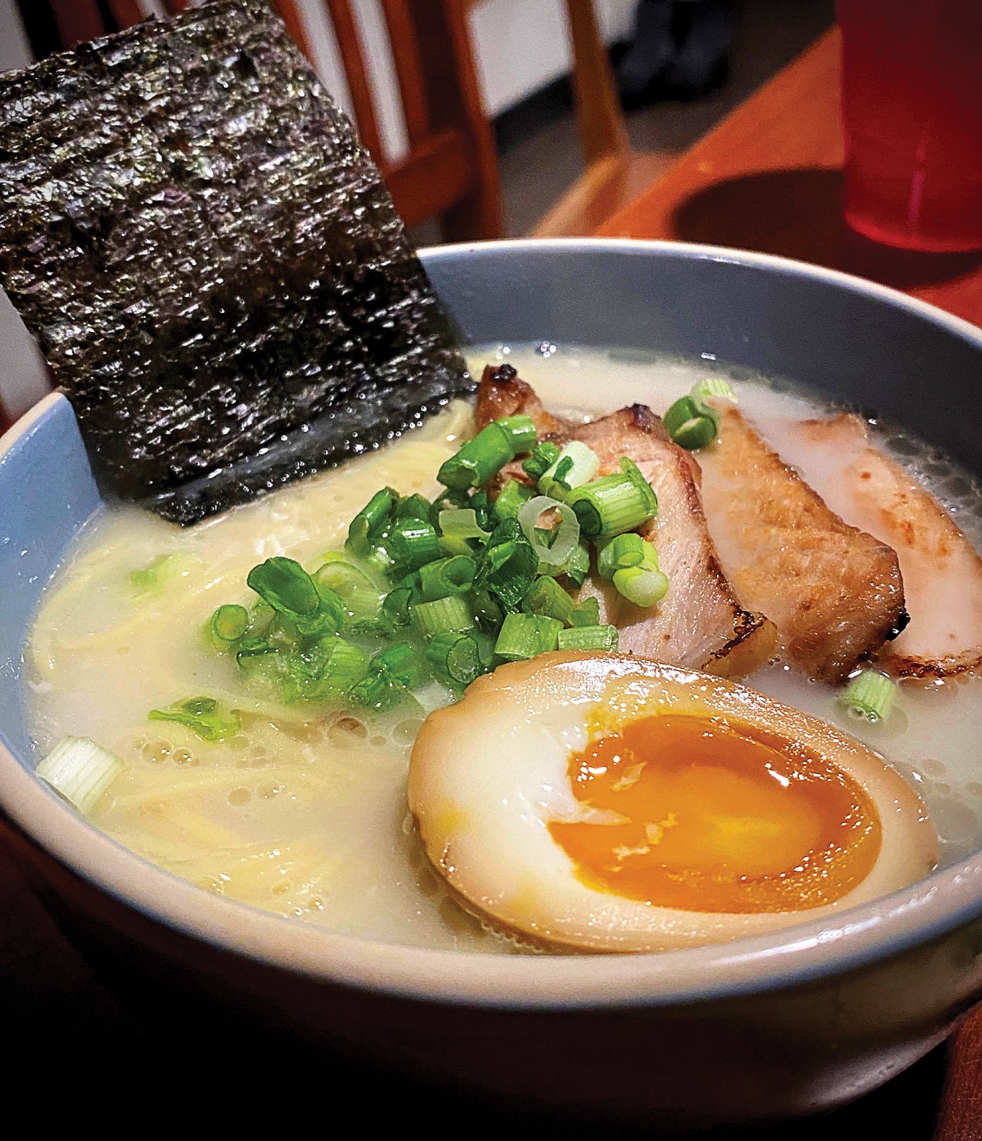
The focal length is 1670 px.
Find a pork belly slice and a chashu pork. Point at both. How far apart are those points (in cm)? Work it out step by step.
Pork belly slice: pixel (797, 556), depth ≈ 21.8 cm
Chashu pork: pixel (674, 536), depth ≈ 22.0 cm
Offset across the image ≈ 1.6 cm
Depth offset = 22.0 − 21.8 = 0.2 cm
Distance = √(offset across the image² + depth offset²) = √(1.6² + 0.2²) = 1.6 cm
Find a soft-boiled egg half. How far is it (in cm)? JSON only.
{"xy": [651, 804], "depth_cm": 17.6}
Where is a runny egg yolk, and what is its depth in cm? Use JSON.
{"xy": [717, 819], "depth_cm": 17.4}
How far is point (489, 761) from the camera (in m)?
0.18
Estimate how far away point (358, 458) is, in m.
0.26
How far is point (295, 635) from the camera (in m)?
0.22
